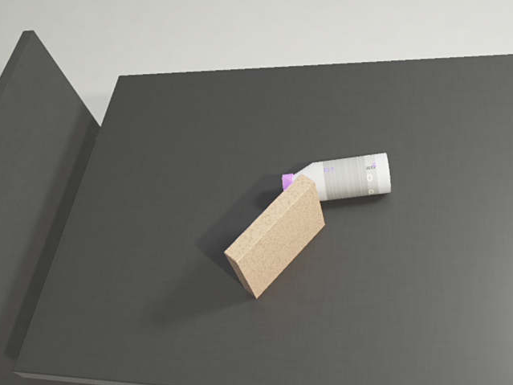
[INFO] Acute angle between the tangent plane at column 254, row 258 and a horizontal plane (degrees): 90
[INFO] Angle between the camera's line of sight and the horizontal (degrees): 54
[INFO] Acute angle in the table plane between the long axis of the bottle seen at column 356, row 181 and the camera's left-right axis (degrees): 0
